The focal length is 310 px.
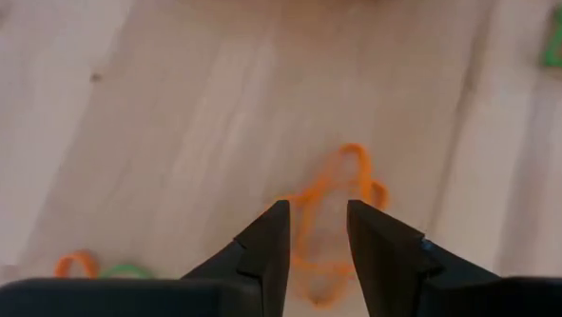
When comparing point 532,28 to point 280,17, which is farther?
point 532,28

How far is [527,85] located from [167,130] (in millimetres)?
216

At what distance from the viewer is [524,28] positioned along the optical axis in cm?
19.3

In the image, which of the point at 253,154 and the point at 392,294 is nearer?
the point at 392,294

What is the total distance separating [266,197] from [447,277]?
0.107 metres

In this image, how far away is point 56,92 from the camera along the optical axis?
0.146 m

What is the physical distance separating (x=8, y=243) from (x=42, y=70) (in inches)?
3.10

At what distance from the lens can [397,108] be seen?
17.3 centimetres

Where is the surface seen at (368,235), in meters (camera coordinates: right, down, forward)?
(0.024, 0.021, 0.082)

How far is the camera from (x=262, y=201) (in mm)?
155

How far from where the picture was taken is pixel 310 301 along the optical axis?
0.153m

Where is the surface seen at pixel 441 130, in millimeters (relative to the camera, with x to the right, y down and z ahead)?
(93, -16, 176)

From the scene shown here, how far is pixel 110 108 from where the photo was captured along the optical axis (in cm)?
14.9

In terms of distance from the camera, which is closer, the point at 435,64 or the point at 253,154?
the point at 253,154

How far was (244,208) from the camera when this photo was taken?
154mm

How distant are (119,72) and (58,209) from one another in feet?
0.228

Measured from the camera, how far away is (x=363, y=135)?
0.168 meters

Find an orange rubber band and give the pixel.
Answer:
[349,151]
